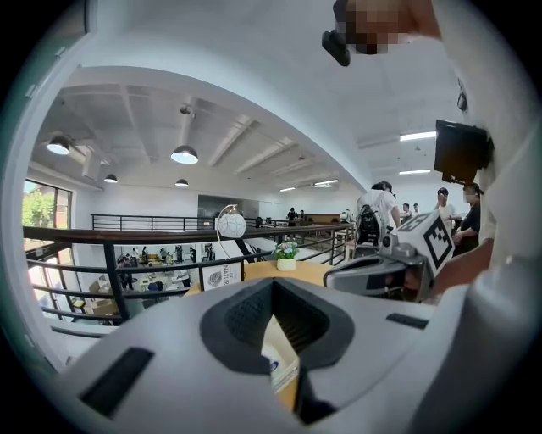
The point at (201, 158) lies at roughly 4.499 m from the camera.
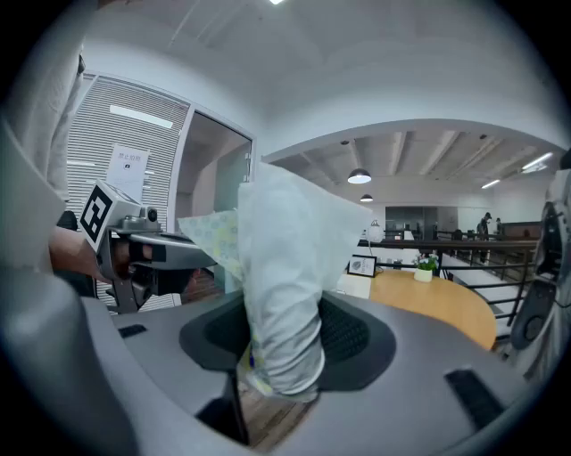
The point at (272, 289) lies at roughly 0.073 m from the camera.
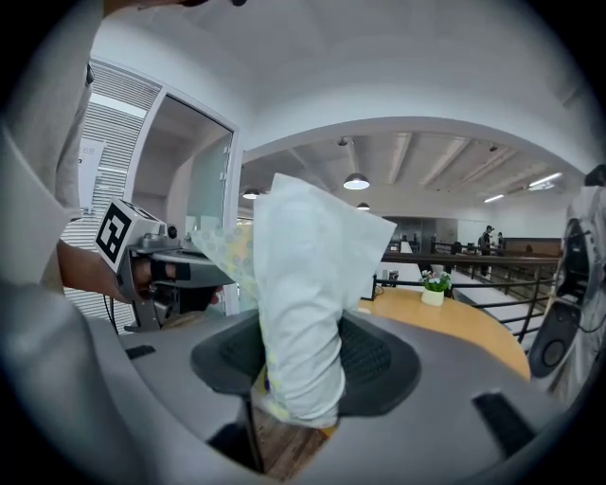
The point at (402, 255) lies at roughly 0.881 m from the camera.
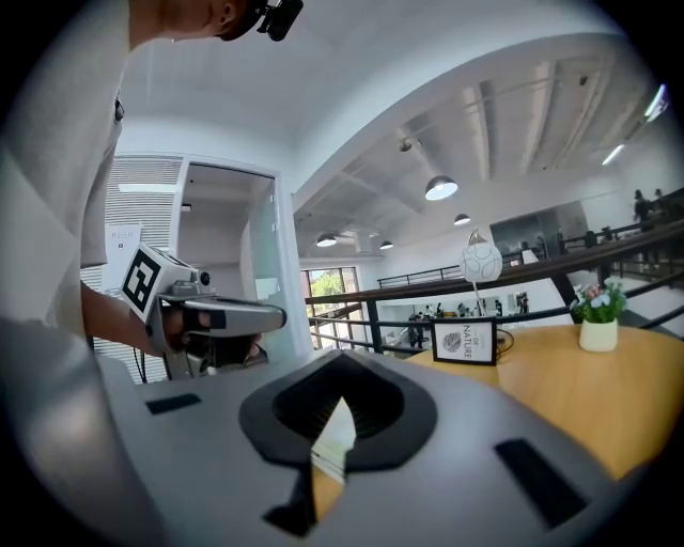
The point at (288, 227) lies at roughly 1.466 m from the camera.
